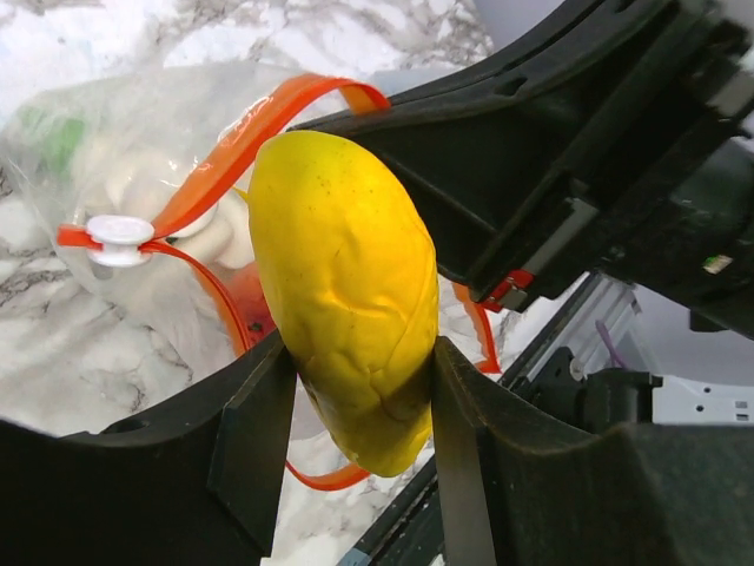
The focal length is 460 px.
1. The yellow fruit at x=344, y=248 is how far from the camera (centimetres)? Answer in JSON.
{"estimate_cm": 10.3}
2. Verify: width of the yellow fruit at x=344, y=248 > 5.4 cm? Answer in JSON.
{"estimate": false}
